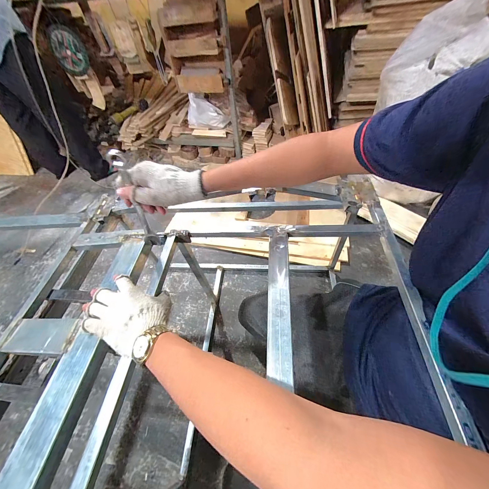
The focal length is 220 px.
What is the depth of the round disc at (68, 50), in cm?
113.8
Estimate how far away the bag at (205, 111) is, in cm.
133.7
